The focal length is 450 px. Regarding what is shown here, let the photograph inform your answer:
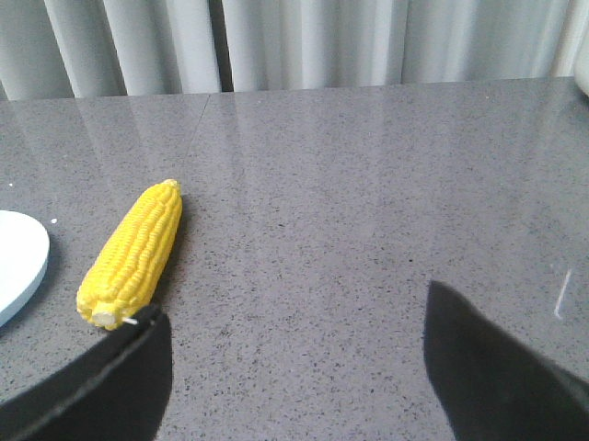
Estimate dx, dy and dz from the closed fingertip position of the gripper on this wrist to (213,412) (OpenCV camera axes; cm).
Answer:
(-5.2, 9.4, 16.8)

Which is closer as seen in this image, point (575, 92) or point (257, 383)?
point (257, 383)

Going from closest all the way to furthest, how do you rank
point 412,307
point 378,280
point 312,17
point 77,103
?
point 412,307
point 378,280
point 312,17
point 77,103

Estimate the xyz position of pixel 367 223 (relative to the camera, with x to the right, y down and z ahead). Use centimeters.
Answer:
(7.3, 1.3, 43.4)

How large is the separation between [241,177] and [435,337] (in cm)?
42.0

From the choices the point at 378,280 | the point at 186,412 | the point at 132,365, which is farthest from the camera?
the point at 378,280

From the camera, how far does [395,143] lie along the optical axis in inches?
22.17

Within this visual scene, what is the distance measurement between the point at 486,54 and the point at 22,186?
684 millimetres

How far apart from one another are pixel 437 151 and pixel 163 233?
337 mm

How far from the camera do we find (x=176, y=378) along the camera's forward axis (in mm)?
305

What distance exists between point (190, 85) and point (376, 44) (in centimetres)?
30.1

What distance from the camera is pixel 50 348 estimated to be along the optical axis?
33.0cm

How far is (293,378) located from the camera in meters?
0.30

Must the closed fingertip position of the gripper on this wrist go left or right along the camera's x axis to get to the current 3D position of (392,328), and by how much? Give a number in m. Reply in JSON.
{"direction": "right", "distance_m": 0.071}

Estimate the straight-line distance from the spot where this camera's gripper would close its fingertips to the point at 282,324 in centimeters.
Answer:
22.8

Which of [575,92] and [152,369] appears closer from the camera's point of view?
[152,369]

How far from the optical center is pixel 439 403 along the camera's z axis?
0.28 meters

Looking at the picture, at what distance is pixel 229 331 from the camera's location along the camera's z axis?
0.34 metres

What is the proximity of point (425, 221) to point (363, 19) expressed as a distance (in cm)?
38.2

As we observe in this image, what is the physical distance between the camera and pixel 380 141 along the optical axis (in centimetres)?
56.9

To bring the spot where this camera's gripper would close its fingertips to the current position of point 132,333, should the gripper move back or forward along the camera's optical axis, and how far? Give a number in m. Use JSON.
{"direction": "back", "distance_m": 0.021}

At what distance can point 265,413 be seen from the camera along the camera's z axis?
0.28 meters

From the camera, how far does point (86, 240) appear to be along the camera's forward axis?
1.420 ft

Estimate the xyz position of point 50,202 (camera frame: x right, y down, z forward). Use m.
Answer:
(-0.257, -0.008, 0.487)

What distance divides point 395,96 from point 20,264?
0.54 meters

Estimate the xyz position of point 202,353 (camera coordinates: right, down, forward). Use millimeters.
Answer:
(-63, 101, 320)

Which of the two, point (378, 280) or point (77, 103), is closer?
point (378, 280)
